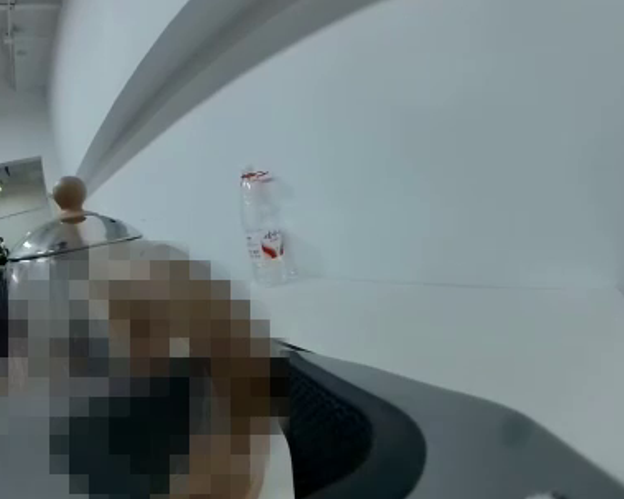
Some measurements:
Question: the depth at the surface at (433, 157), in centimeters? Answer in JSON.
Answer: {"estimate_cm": 42.6}

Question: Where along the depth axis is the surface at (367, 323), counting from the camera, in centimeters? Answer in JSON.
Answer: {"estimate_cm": 46.3}

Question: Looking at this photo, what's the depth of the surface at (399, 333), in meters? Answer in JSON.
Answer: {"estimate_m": 0.423}

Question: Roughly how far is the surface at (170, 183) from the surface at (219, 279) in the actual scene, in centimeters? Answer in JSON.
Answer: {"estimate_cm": 42.6}

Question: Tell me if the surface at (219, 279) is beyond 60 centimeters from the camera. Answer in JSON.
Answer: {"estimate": true}

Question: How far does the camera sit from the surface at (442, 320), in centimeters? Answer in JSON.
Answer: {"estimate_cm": 42.4}

